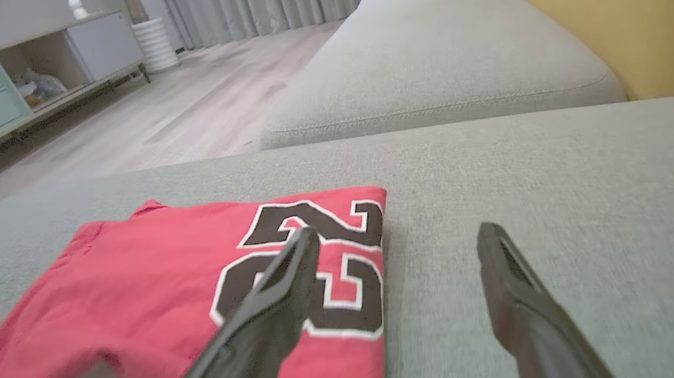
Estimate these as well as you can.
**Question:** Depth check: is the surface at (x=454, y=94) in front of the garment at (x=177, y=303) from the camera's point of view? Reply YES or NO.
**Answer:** NO

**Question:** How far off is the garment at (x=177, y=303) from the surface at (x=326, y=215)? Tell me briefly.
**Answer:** Estimated: 0.084 metres.

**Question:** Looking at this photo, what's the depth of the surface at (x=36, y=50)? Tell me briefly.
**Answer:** About 2.482 metres from the camera.

